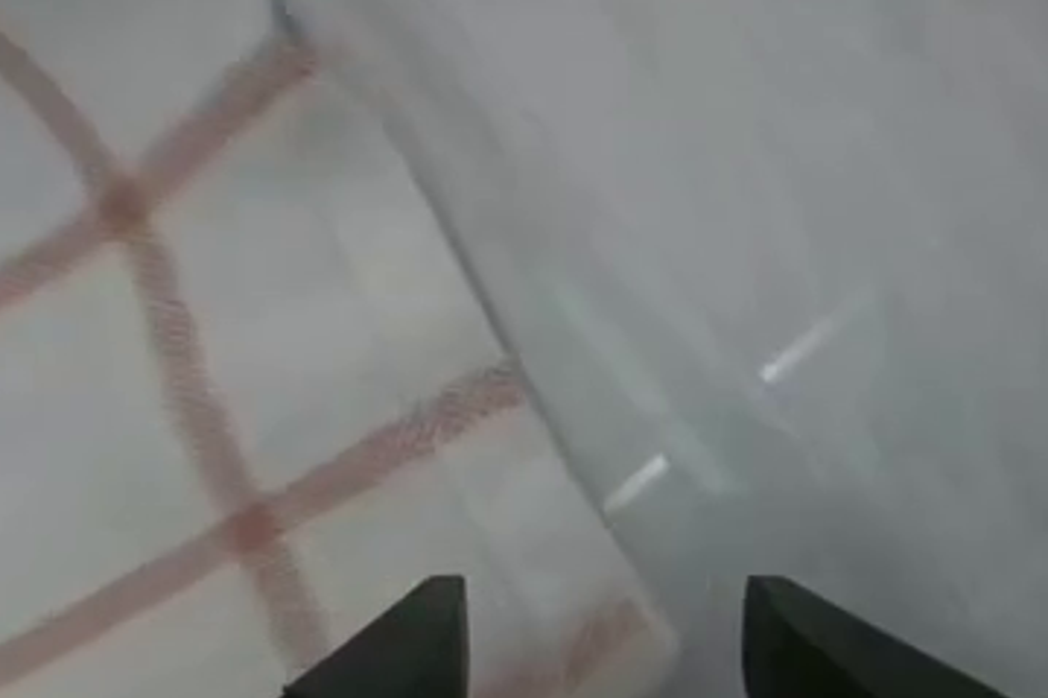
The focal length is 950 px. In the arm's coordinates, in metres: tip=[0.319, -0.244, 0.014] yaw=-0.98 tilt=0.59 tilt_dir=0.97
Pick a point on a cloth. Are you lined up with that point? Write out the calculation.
Cloth: pixel (56, 389)
Where the gripper would land: (628, 614)
Gap right in the image ~ -0.089 m
Gap up in the image ~ 0.036 m
Image right, in the arm's axes = (cos(yaw), sin(yaw)) = (cos(-0.98), sin(-0.98)) = (0.557, -0.830)
Image up, in the arm's axes = (-sin(yaw), cos(yaw)) = (0.830, 0.557)
Move = gap right * image right + gap up * image up = -0.089 * (0.557, -0.830) + 0.036 * (0.830, 0.557) = (-0.020, 0.094) m
New position = tip + move = (0.319, -0.244) + (-0.020, 0.094) = (0.299, -0.150) m
Distance to move = sqrt((-0.020)**2 + 0.094**2) = 0.096 m
Lined up (within 0.02 m)? 0.096 >= 0.02, so no
